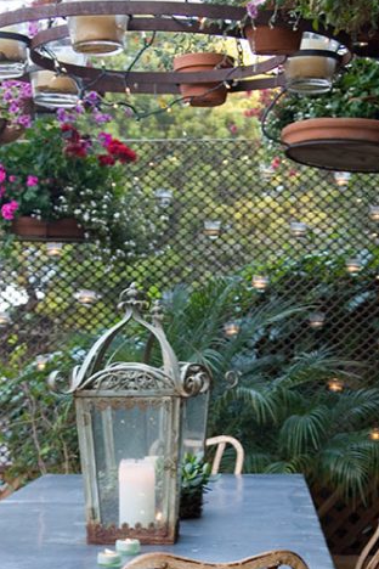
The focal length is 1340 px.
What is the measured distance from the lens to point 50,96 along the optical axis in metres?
4.49

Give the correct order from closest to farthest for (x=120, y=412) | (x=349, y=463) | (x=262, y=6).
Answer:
(x=120, y=412) → (x=262, y=6) → (x=349, y=463)

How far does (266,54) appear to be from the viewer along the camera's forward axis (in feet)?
12.7

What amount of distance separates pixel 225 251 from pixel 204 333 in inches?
27.4

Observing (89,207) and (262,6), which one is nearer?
(262,6)

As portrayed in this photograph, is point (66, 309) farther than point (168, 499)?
Yes

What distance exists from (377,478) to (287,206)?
62.1 inches

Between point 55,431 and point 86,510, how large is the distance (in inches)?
124

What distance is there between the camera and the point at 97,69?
167 inches

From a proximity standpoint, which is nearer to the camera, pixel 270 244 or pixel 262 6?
pixel 262 6

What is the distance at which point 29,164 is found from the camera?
251 inches

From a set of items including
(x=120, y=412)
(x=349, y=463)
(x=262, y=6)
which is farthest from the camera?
(x=349, y=463)

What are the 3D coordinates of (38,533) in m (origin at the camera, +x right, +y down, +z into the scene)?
(-0.37, 0.61, 3.25)

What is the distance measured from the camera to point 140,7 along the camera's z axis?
349 cm

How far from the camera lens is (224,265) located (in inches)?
273

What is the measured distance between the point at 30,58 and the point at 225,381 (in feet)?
7.74

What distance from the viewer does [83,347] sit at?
651 cm

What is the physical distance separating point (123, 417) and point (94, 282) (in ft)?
12.8

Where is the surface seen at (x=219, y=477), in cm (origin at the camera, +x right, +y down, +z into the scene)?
(11, 68, 473)

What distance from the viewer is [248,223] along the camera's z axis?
22.6ft

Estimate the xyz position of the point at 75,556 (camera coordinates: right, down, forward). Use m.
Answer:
(-0.25, 0.59, 2.87)

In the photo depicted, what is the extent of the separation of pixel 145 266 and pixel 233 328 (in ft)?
2.21

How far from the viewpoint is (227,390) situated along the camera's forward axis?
239 inches
